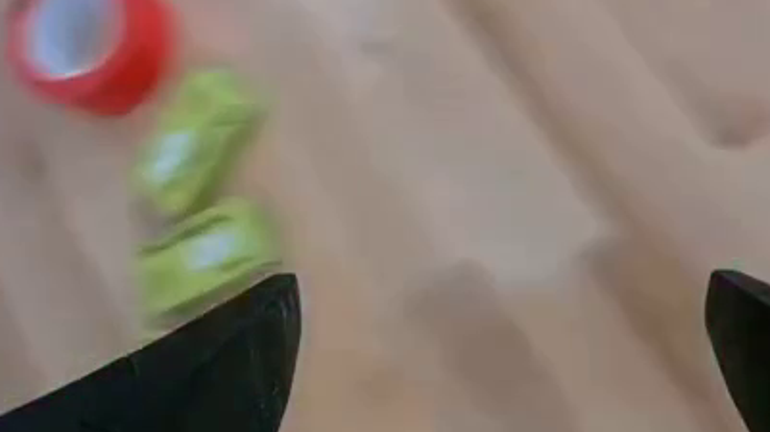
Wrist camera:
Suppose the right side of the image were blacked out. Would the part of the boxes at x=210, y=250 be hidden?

no

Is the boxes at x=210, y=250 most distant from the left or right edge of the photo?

right

